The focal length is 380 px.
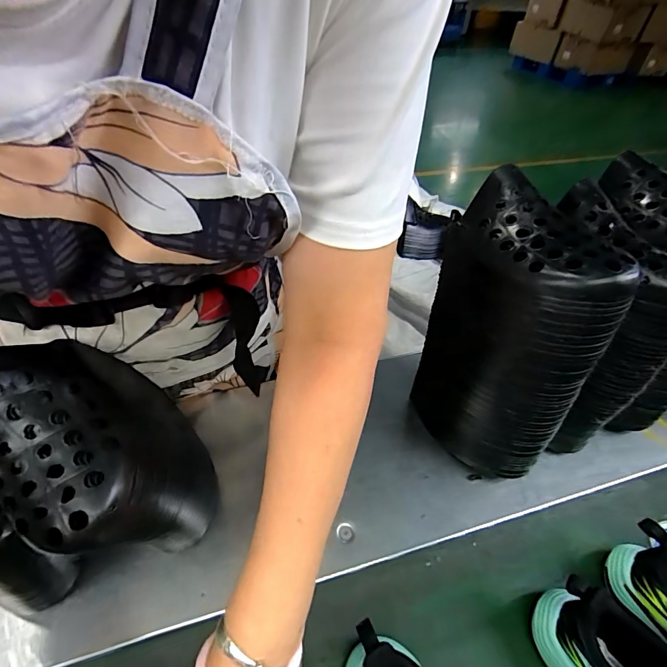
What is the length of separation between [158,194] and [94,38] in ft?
0.188

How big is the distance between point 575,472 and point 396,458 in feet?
0.704

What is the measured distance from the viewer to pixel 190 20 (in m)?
0.140

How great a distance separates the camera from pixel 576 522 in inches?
16.93

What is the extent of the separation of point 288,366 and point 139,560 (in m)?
0.260

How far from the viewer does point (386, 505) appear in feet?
1.356

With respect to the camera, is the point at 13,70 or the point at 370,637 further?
the point at 370,637

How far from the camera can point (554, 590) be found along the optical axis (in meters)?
0.363

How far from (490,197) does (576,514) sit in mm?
368

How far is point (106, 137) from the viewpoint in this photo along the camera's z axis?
6.36 inches

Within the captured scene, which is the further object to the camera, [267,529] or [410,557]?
[410,557]

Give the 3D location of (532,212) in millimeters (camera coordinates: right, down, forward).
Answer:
(161, -98, 309)

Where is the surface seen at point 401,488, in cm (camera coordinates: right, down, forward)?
(7.5, 17.2, 42.6)

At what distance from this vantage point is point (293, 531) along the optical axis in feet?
0.769

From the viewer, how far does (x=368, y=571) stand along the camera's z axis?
1.273 ft

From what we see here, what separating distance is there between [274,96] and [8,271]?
0.469ft

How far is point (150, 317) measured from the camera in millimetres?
294

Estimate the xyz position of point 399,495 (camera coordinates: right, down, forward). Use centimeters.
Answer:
(7.2, 17.8, 42.0)

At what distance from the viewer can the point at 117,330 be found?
285 mm

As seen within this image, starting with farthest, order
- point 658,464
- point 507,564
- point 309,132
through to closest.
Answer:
point 658,464 → point 507,564 → point 309,132

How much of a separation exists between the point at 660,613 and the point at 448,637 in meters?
0.185

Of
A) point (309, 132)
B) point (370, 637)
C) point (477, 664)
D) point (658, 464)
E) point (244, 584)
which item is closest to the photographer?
point (309, 132)

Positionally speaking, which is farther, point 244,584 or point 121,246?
point 244,584
